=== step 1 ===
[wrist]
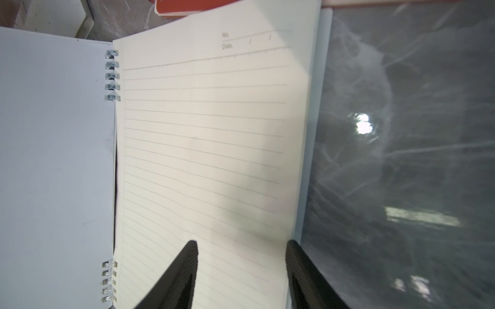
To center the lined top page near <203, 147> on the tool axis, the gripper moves 1.2 inches left and 1.2 inches up.
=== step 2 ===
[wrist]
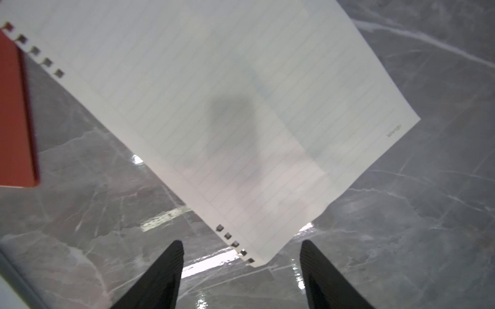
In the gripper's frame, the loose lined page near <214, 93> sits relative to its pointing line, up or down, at 2.6 inches up.
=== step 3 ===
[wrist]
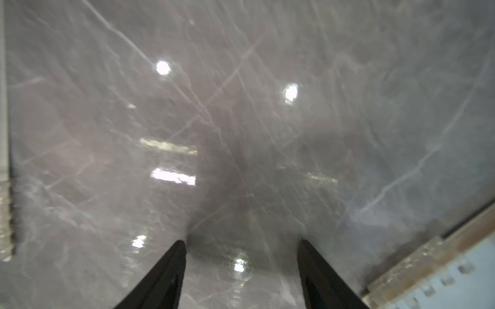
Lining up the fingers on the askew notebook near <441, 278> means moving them 3.9 inches right and 0.2 inches down.
